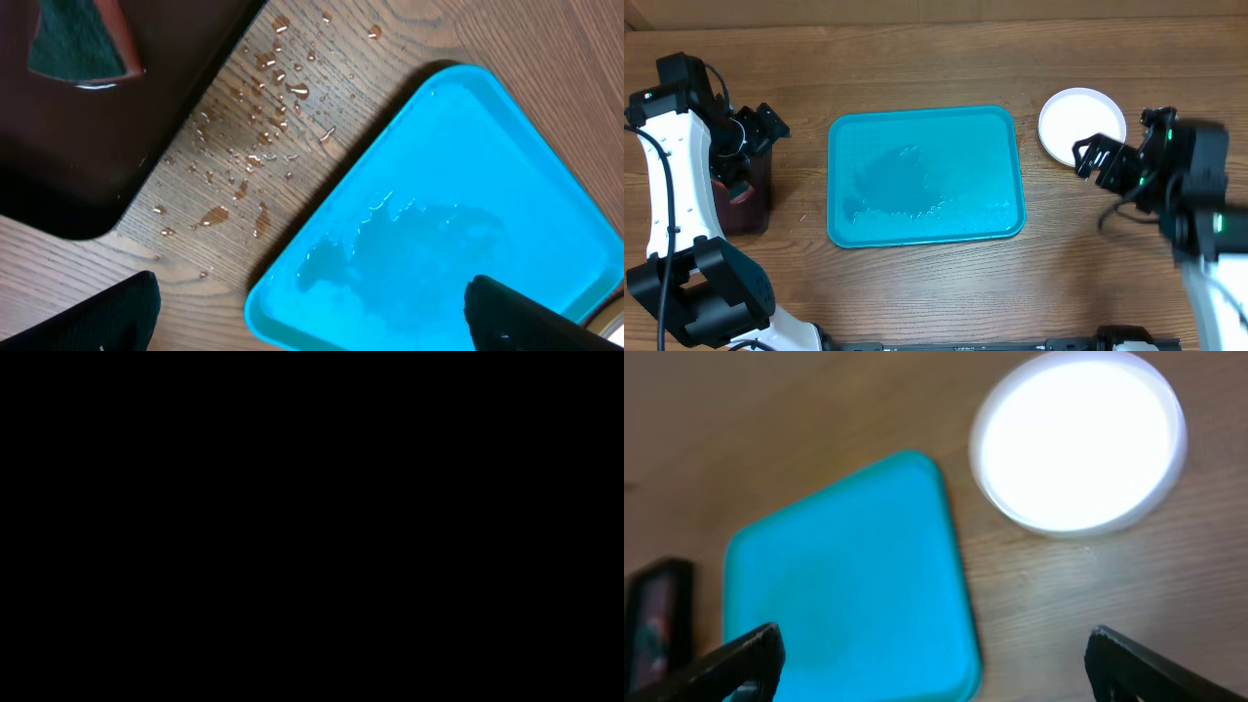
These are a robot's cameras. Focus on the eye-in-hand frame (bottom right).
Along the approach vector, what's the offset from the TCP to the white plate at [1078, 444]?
9.9 in
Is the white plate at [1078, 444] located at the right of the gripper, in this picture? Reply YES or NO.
YES
